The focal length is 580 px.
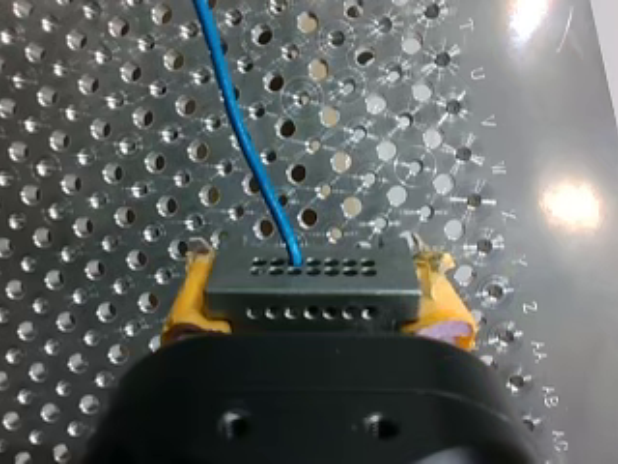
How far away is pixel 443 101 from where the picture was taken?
24.4 cm

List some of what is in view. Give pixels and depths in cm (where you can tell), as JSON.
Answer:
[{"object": "thin blue cable", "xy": [242, 136]}, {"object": "silver perforated metal table", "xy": [22, 174], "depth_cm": 26.5}, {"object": "dark grey rectangular connector", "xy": [309, 285], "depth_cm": 11.2}]

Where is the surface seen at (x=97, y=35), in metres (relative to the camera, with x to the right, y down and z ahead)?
(-0.093, -0.086, 0.257)

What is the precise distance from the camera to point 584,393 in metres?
0.245

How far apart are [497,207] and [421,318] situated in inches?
5.74

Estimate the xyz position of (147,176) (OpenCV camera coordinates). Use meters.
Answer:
(-0.072, -0.025, 0.259)

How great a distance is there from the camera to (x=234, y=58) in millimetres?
251

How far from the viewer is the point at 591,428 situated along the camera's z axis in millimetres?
246

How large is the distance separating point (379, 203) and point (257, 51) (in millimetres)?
84

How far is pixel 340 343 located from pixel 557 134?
19.3 cm

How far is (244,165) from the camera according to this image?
0.836 feet

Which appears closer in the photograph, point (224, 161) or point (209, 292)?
point (209, 292)

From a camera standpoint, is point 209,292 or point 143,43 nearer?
point 209,292

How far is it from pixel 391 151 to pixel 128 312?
0.454 ft

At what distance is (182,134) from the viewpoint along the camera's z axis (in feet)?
0.841

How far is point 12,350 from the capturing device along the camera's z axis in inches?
10.71

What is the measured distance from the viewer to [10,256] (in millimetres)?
268

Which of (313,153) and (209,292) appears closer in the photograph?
(209,292)
